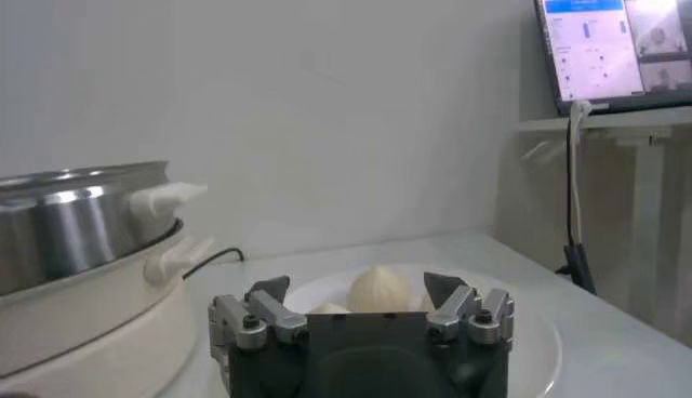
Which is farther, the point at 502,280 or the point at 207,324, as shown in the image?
the point at 502,280

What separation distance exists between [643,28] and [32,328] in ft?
3.24

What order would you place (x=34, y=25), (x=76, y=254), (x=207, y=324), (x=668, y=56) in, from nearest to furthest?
(x=76, y=254) → (x=207, y=324) → (x=34, y=25) → (x=668, y=56)

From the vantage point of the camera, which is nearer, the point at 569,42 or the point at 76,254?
the point at 76,254

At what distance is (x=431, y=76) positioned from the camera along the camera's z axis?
27.24 inches

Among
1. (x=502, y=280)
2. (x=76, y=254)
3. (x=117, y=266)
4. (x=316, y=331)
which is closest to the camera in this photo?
(x=316, y=331)

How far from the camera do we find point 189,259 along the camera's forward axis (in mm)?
329

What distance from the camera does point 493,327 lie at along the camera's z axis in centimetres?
14.7

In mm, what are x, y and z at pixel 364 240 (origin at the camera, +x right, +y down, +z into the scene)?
(34, 72, 732)

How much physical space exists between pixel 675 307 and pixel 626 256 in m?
0.21

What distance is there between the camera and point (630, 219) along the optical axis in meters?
0.77

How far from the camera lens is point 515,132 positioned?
0.73m

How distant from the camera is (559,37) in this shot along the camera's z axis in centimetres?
64.9

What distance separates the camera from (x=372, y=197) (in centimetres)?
72.0

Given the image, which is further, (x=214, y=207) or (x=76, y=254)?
(x=214, y=207)

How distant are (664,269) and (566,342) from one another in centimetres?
37.7

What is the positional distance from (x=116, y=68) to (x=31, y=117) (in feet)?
0.56

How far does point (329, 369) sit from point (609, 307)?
1.408 ft

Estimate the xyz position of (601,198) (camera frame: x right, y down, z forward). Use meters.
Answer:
(0.543, -0.015, 0.757)

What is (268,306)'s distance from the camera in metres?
0.16

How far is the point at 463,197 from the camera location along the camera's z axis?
743 millimetres

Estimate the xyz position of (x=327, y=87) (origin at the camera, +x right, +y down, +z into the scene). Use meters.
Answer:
(-0.041, -0.223, 0.671)
